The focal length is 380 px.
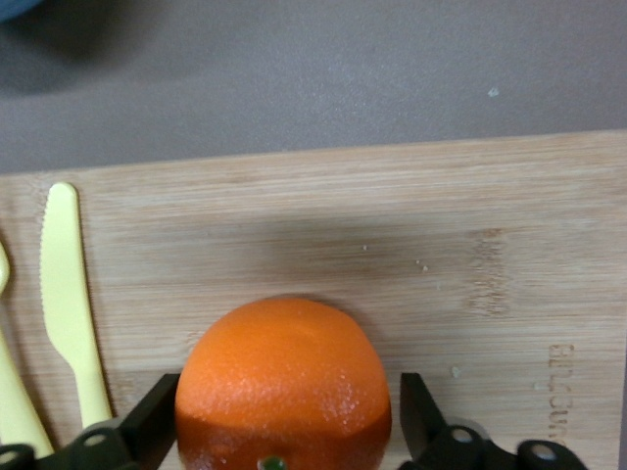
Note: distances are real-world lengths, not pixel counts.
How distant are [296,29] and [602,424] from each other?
210mm

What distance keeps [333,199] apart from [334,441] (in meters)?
0.09

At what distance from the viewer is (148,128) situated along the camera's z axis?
16.6cm

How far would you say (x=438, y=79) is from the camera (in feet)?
0.51

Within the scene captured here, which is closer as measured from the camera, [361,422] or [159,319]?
[361,422]

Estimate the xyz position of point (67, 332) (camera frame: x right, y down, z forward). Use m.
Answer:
(-0.110, 0.041, 0.166)

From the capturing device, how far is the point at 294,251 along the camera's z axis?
156 mm

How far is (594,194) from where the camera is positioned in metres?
0.14

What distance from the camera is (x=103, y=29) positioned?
0.519 ft

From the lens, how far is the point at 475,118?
0.16 meters

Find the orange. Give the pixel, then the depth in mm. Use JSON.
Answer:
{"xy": [283, 377], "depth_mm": 115}

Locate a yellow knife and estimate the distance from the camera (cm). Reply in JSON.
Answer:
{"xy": [68, 284], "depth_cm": 16.2}

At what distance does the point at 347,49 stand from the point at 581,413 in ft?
0.60

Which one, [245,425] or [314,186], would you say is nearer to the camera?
[245,425]

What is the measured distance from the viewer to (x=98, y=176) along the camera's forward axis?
0.514ft

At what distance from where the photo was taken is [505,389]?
160mm

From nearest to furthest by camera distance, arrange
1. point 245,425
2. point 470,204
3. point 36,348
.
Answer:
point 245,425 < point 470,204 < point 36,348

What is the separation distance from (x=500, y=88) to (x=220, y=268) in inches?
5.39

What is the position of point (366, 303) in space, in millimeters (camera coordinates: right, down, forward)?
(21, 26, 157)
